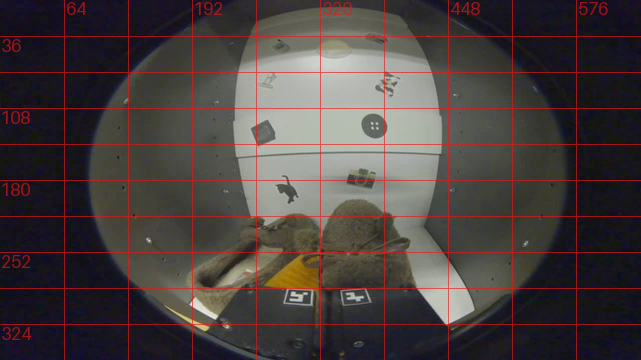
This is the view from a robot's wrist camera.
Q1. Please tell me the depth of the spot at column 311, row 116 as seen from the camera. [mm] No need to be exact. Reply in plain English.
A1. Seen from the camera, the spot at column 311, row 116 lies at a depth of 223 mm.

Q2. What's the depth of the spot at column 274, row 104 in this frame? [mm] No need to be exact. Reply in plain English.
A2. In this image, the depth of the spot at column 274, row 104 is roughly 220 mm.

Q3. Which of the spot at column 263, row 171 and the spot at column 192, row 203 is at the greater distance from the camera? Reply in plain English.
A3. Comparing the spot at column 263, row 171 with the spot at column 192, row 203, the object at greater depth is the spot at column 263, row 171.

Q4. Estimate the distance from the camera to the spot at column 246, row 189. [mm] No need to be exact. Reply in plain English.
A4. The spot at column 246, row 189 lies at roughly 272 mm from the camera.

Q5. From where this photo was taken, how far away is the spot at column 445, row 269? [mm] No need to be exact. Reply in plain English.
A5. The distance from the camera to the spot at column 445, row 269 is 162 mm.

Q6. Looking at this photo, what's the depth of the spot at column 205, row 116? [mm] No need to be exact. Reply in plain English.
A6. From where the picture was taken, the spot at column 205, row 116 is about 162 mm away.

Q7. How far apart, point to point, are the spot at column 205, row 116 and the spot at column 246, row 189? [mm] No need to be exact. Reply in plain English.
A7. The spot at column 205, row 116 and the spot at column 246, row 189 sit about 164 mm from each other.

